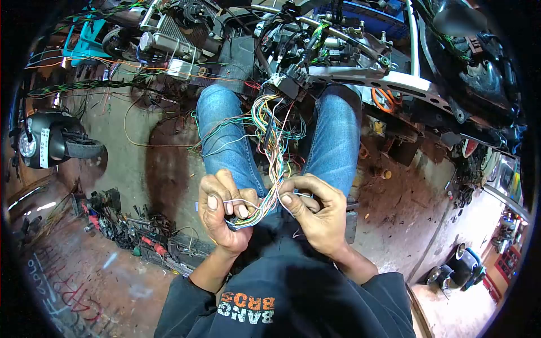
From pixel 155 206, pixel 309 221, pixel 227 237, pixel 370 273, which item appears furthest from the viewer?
pixel 155 206

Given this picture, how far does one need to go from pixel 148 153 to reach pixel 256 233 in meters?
0.938

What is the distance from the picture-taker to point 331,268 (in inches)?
11.48

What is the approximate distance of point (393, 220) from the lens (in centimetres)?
94.2

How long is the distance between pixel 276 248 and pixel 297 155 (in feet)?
1.622

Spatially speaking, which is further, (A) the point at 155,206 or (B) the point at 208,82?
(A) the point at 155,206

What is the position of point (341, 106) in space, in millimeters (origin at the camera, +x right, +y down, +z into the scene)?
(154, -136, 333)

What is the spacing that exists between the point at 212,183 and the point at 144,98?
1082 millimetres

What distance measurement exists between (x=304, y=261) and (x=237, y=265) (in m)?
0.205

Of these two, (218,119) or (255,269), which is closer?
(255,269)

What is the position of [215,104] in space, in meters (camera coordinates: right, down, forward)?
(-0.122, -0.146, 0.352)

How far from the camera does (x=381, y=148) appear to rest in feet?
2.697

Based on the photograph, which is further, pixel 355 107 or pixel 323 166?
pixel 323 166

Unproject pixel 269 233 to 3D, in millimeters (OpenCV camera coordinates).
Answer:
(-3, 159, 410)

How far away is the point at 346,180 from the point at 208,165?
13.18 inches

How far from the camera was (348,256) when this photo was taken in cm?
25.1

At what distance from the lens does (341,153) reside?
36.4 centimetres

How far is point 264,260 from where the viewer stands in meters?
0.331

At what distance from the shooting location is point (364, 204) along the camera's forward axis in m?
0.914

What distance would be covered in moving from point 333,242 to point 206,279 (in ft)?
0.856

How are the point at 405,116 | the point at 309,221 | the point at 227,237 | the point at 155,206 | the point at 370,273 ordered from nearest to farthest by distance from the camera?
the point at 227,237, the point at 309,221, the point at 370,273, the point at 405,116, the point at 155,206

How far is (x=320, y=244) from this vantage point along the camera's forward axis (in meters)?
0.219

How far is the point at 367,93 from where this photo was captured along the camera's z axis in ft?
1.375
